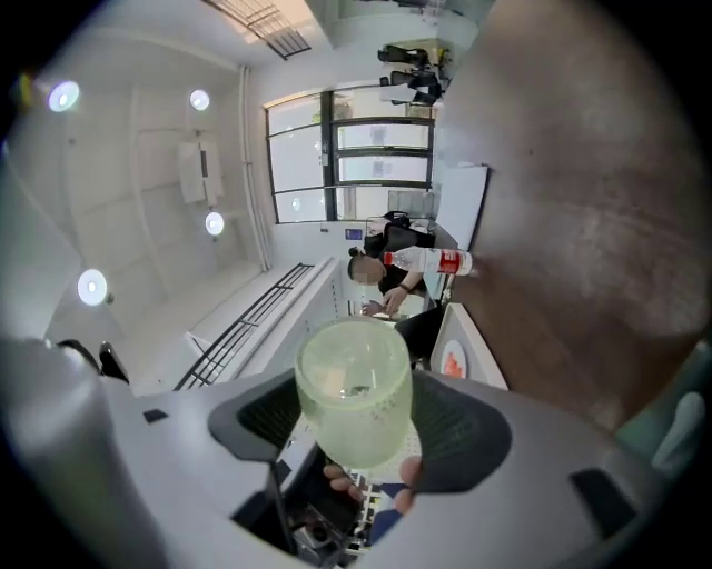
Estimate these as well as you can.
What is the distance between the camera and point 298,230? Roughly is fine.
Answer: Around 4.4 m.
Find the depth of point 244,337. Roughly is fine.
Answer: Around 2.6 m.
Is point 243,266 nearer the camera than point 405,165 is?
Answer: No.
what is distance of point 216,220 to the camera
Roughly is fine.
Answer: Around 3.1 m.
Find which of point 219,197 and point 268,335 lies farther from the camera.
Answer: Point 219,197.
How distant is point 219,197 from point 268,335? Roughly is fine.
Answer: Around 3.9 m.
